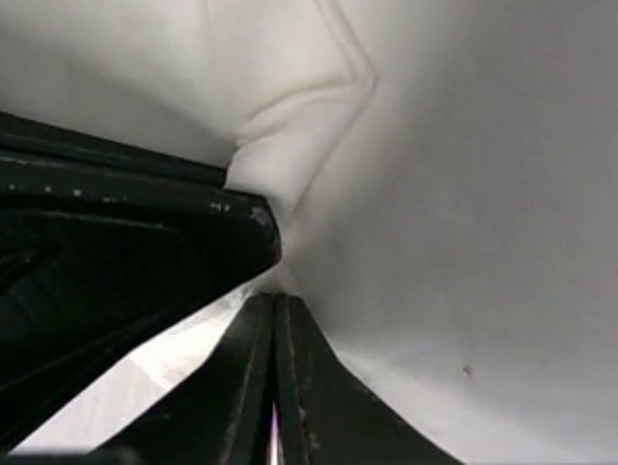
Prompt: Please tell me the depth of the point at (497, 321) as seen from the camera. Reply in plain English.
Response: The picture puts the point at (497, 321) at a depth of 0.135 m.

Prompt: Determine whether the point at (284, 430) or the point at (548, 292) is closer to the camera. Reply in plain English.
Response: Of the point at (284, 430) and the point at (548, 292), nearest the camera position is the point at (284, 430).

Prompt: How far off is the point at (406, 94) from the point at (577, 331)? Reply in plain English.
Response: A string stretched from the point at (577, 331) to the point at (406, 94) would measure 0.047 m.

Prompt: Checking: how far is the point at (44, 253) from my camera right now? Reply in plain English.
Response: The depth of the point at (44, 253) is 0.112 m.

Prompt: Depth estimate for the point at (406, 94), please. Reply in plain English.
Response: The scene depth at the point at (406, 94) is 0.120 m.

